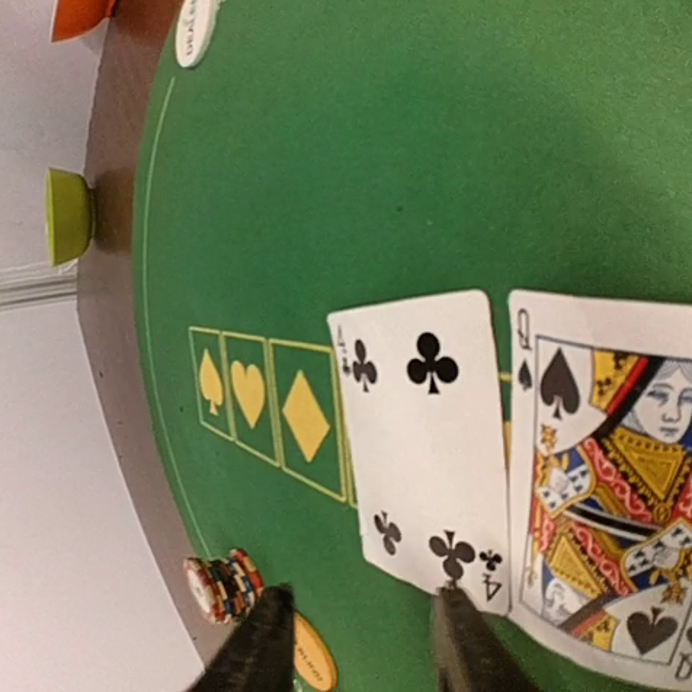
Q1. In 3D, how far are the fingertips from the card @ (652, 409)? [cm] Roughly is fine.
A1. 7 cm

